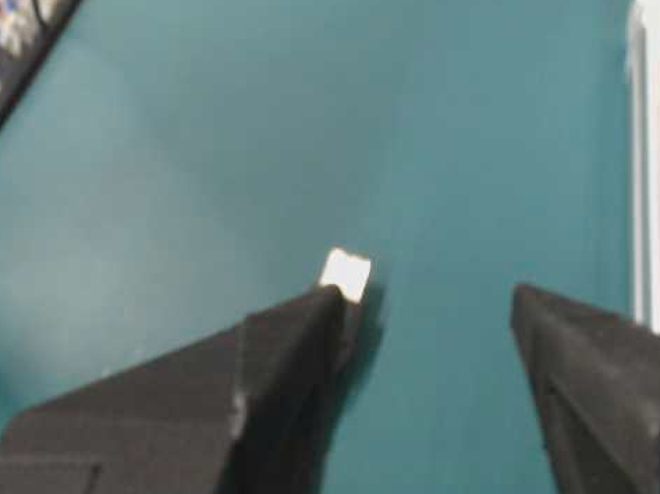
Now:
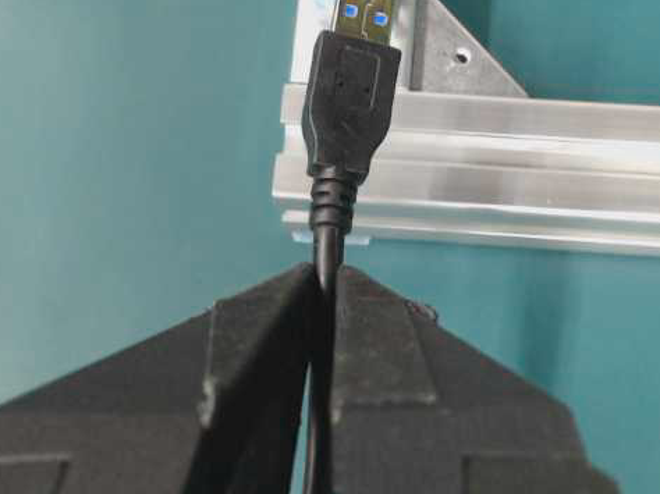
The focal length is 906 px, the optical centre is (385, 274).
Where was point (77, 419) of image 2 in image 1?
on the gripper
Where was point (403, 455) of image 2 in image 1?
on the gripper
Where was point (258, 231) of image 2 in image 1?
out of view
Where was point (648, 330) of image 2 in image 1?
out of view
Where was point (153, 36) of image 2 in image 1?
out of view
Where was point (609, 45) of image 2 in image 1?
out of view
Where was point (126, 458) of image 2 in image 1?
on the gripper
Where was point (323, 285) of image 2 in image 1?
moved
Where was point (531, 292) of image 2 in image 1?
out of view
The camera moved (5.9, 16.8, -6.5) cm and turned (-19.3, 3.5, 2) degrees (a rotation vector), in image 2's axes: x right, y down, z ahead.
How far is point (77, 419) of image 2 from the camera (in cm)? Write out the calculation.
Match in image 1: it moves with the camera, so can't triangulate
Estimated depth ≈ 7.9 cm
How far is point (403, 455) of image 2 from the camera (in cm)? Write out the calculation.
Match in image 1: it moves with the camera, so can't triangulate
Estimated depth ≈ 7.5 cm
